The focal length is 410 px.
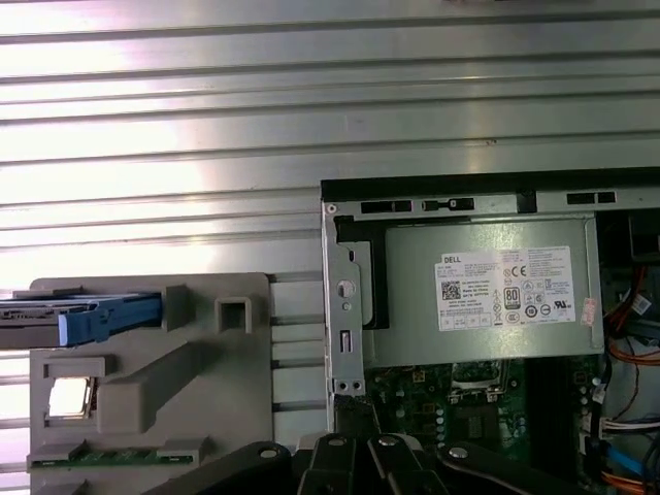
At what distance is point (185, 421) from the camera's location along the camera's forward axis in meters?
0.365

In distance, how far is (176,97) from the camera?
381mm

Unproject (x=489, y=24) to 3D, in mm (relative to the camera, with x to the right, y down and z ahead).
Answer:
(154, -220, 390)

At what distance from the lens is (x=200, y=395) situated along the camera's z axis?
1.203 feet

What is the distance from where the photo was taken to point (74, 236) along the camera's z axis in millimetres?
375

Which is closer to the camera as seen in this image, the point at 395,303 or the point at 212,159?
the point at 395,303

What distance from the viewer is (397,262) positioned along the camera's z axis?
0.729ft

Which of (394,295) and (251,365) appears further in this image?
(251,365)

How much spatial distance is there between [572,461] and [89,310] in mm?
407

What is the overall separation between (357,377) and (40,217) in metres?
0.344

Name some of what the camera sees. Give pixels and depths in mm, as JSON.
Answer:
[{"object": "fixture block", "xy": [205, 391], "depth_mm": 367}, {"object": "disk", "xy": [83, 314], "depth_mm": 223}]

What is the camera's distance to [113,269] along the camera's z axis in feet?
1.228

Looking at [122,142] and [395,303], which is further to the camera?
[122,142]

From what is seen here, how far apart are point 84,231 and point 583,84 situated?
495 mm

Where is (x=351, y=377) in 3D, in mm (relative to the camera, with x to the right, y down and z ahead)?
(11, 64, 206)

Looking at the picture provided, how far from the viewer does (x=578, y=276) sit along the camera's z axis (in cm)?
22.5

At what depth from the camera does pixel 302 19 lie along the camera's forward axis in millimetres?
385

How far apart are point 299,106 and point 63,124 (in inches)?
8.75
